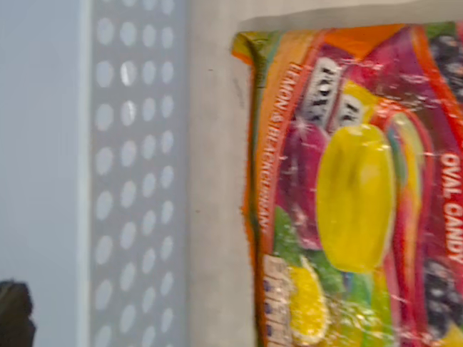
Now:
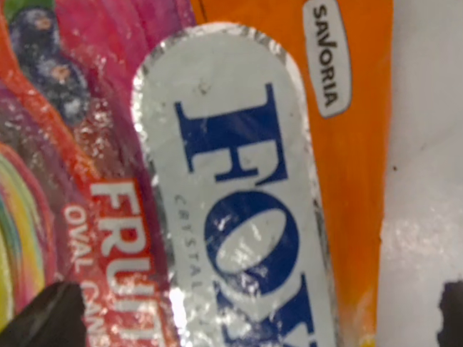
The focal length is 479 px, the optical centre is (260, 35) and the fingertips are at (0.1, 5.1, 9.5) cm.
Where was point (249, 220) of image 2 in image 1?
out of view
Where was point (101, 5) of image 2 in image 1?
out of view
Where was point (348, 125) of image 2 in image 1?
out of view
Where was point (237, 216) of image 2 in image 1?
out of view
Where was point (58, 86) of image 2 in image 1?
[458, 79]
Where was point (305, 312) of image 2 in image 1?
out of view
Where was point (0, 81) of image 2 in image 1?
[419, 73]
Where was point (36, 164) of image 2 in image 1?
[430, 126]
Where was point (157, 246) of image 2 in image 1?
out of view
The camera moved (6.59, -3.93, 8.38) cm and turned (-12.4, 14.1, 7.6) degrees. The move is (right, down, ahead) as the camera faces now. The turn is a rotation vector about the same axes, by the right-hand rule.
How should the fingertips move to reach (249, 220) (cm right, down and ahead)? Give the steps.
Same point in image 1: out of view, so can't triangulate
Depth ≈ 9.6 cm
Right of the camera ≈ -0.2 cm
Down from the camera ≈ 3.4 cm
From the fingertips = (right, down, depth) − fingertips = (-0.2, 3.4, 9.6) − (0.1, 5.1, 9.5) = (-0.3, -1.7, 0.1) cm
Would closing now pinch that exact spot? maybe
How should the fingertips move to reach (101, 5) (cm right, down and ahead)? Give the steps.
Same point in image 1: out of view, so can't triangulate
Depth ≈ 9.4 cm
Right of the camera = (x − centre x) × depth / focal length = (101 − 260) × 9.4 / 479 = -3.1 cm
Down from the camera = (y − centre y) × depth / focal length = (5 − 35) × 9.4 / 479 = -0.6 cm
From the fingertips = (right, down, depth) − fingertips = (-3.1, -0.6, 9.4) − (0.1, 5.1, 9.5) = (-3.2, -5.7, -0.1) cm
Would closing now pinch that exact spot? no
